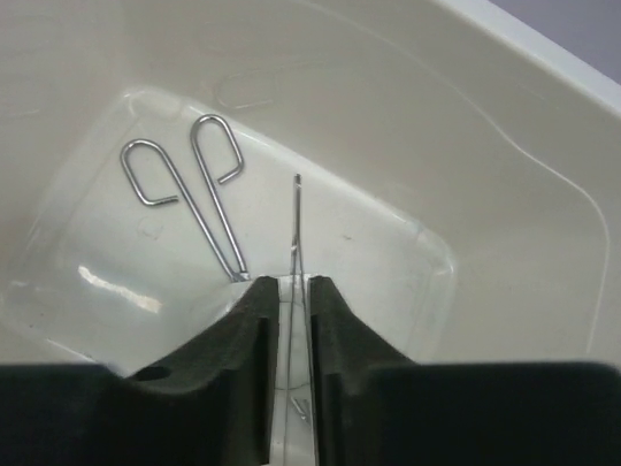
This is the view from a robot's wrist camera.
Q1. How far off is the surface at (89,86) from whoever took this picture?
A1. approx. 0.28 m

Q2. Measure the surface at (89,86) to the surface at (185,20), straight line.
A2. approx. 0.09 m

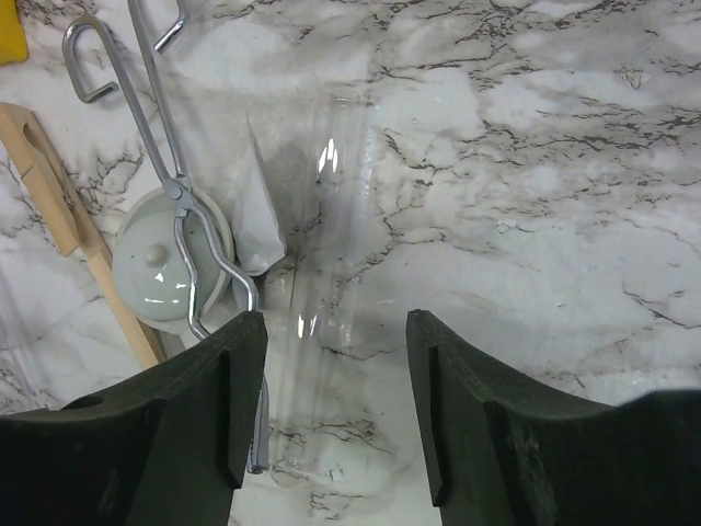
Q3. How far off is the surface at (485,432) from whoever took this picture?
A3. approx. 0.07 m

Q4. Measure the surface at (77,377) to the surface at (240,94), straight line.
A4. approx. 0.19 m

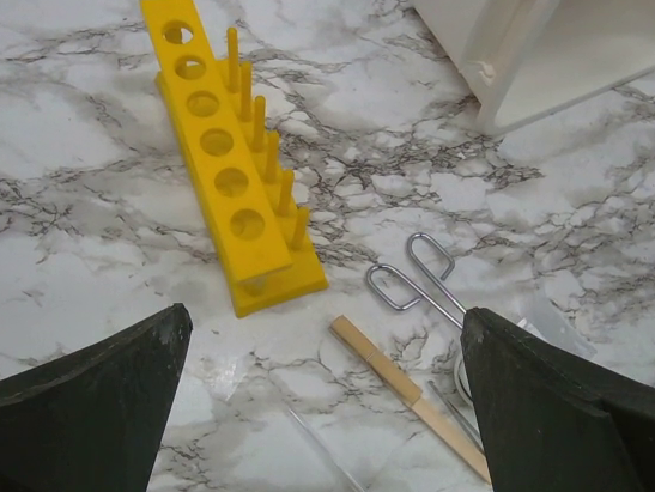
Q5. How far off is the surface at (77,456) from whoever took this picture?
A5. approx. 0.09 m

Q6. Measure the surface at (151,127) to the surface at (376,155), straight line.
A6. approx. 0.20 m

